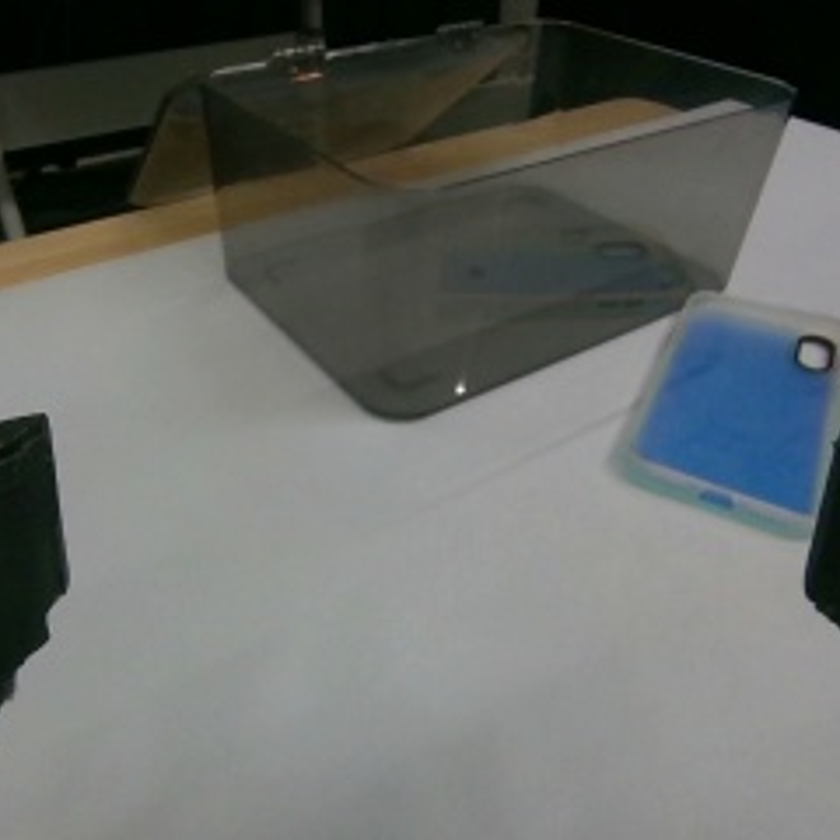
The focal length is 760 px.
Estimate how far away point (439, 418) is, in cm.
31.4
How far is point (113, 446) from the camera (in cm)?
29.9
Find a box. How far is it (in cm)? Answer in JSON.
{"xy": [491, 183], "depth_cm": 25.9}
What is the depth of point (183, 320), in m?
0.369
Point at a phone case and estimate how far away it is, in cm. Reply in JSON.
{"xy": [733, 428], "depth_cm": 31.0}
